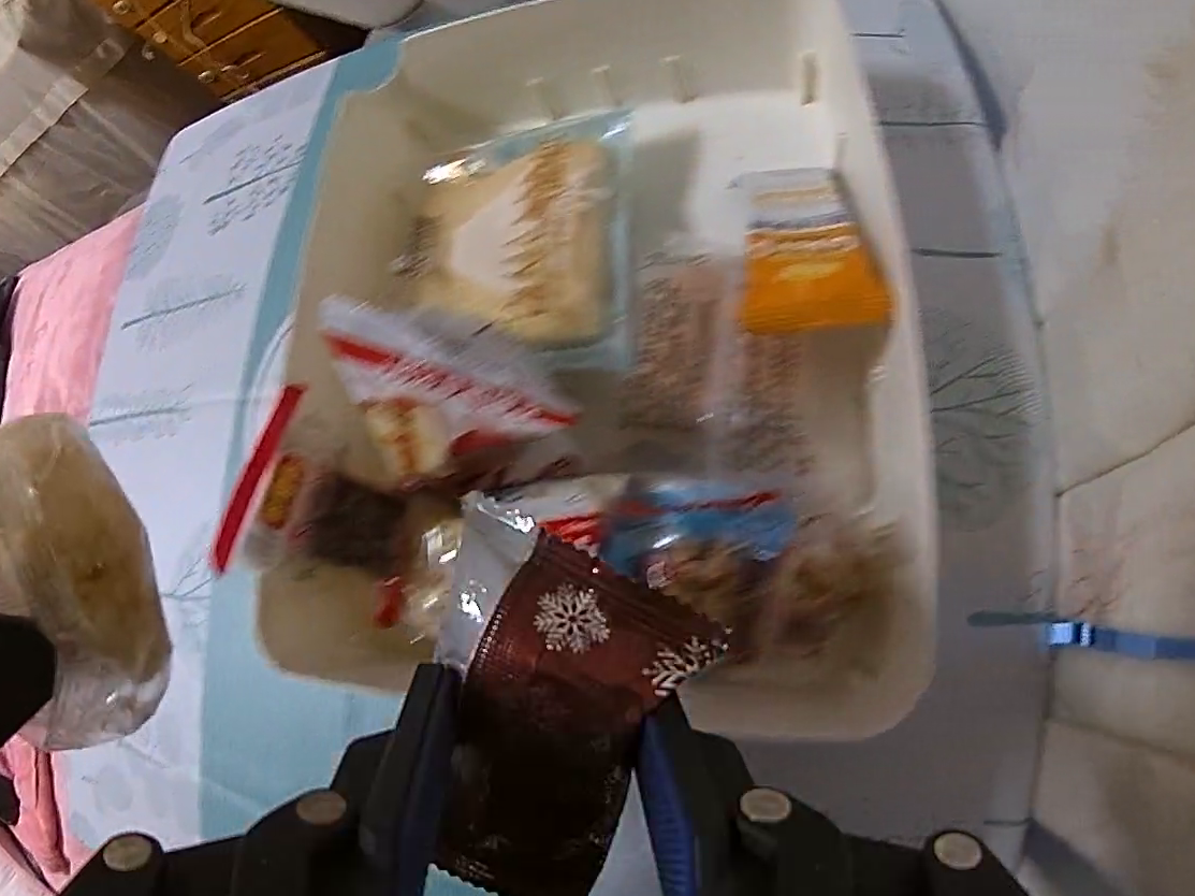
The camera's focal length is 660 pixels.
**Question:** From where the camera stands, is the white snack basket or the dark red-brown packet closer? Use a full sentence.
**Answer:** Of the white snack basket and the dark red-brown packet, the shallower in depth is the dark red-brown packet.

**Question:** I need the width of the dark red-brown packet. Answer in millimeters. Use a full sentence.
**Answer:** A grasp on the dark red-brown packet requires a jaw opening of about 33 millimeters.

